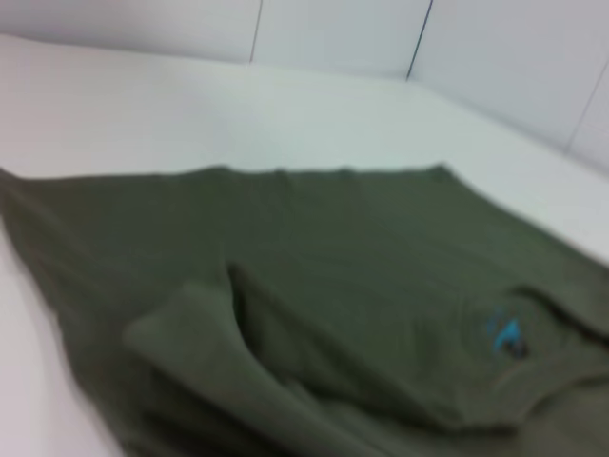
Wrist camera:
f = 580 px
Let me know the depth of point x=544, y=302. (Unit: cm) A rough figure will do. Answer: approximately 48 centimetres
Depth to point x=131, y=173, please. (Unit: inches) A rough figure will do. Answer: approximately 20 inches
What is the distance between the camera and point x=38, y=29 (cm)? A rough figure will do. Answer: approximately 81 centimetres
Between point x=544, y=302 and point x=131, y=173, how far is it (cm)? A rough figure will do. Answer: approximately 36 centimetres
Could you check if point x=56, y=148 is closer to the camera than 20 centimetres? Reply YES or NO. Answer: NO
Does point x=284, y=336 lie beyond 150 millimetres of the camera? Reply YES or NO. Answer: YES
